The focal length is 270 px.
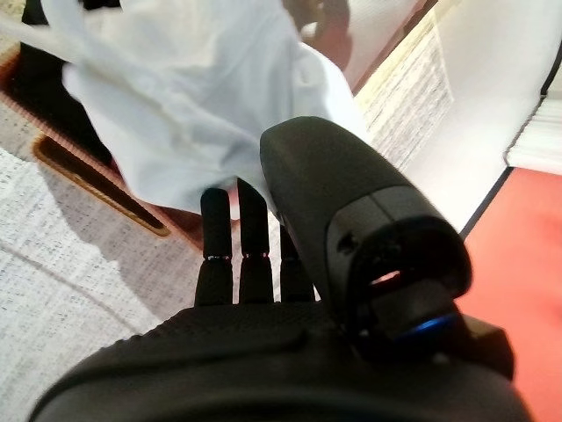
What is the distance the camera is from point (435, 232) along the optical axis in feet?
0.157

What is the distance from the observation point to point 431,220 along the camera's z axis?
0.047 meters

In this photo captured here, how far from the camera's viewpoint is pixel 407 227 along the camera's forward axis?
1.83 inches

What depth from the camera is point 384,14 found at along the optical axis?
0.470 meters

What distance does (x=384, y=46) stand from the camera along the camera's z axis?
528 mm

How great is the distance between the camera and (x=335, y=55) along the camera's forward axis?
0.491 m

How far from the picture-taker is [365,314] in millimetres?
50

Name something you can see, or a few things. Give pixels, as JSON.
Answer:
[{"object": "garment", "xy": [202, 97]}]

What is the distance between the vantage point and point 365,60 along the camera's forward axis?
529mm
